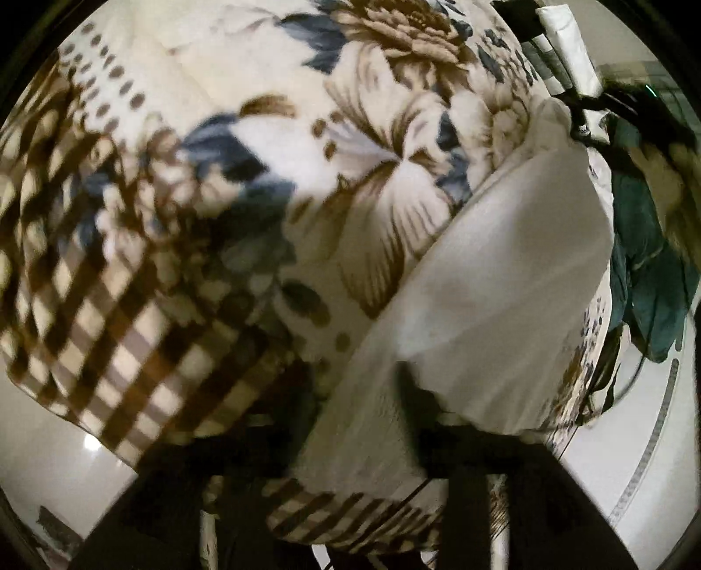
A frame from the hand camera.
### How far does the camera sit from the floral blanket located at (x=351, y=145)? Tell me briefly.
Approximately 107 mm.

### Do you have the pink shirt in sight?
No.

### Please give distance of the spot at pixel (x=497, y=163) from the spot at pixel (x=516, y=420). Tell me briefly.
Estimated: 228 mm.

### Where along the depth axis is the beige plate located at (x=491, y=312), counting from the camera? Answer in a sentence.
I can't spot any beige plate.

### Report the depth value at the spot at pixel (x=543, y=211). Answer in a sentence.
It's roughly 177 mm from the lens.

